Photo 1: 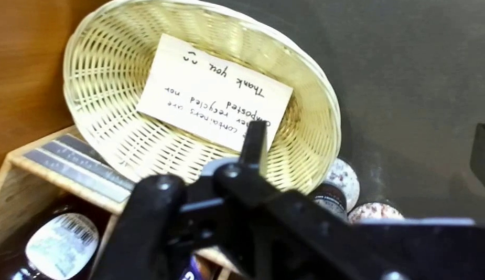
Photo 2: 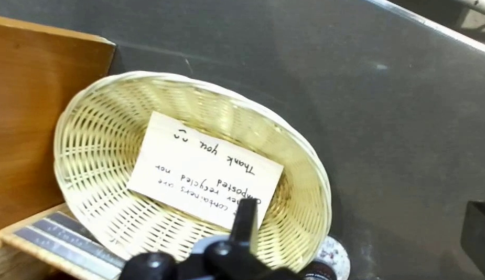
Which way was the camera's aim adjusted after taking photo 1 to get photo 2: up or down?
up
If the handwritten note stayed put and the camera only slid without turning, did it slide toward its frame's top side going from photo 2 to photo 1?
no
